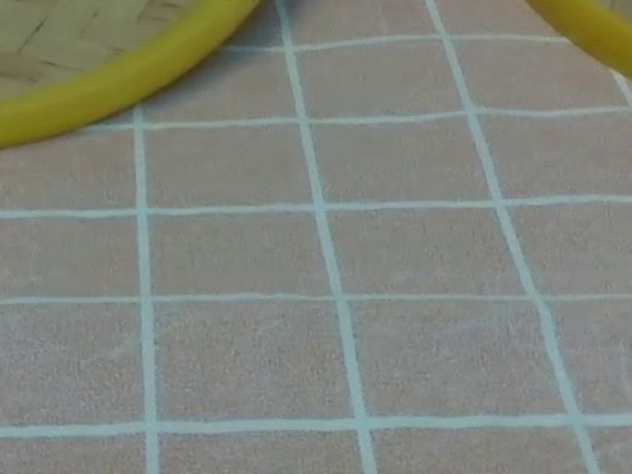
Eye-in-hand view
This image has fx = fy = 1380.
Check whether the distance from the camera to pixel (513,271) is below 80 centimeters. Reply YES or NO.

YES

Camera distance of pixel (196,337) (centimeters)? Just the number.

33.0

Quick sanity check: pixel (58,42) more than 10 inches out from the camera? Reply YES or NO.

YES

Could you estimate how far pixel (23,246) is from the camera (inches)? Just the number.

13.8

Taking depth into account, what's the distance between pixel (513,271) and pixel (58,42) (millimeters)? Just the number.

148

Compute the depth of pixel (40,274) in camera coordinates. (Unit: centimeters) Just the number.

34.2

